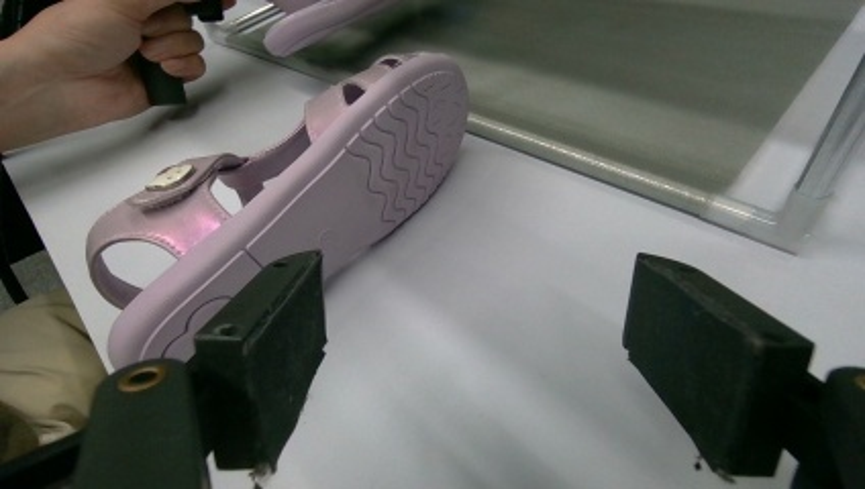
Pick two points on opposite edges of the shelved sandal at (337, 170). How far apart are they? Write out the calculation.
Actual size ≈ 16.8 cm
Endpoints: (110, 302), (467, 95)
Apparent size = √((467 - 110)² + (302 - 95)²) = 413 px
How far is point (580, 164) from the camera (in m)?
0.213
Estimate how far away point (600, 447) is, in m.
0.134
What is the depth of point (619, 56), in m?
0.276
